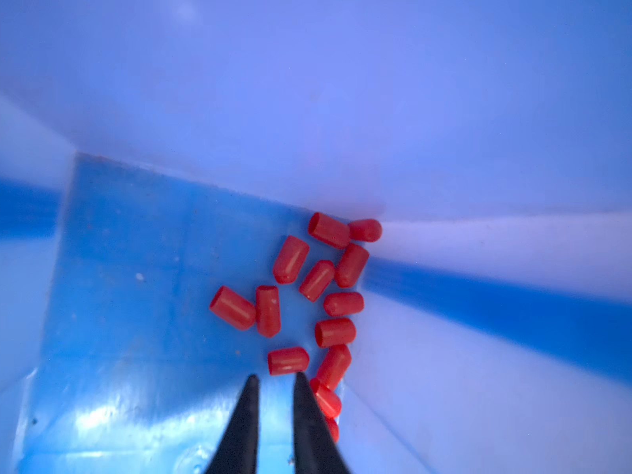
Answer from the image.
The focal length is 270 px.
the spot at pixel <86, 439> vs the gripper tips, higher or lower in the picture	lower
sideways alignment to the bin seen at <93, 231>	70 mm to the left
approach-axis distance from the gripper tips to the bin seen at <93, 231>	26 mm
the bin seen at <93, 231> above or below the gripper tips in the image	above
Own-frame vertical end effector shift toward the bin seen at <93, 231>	up
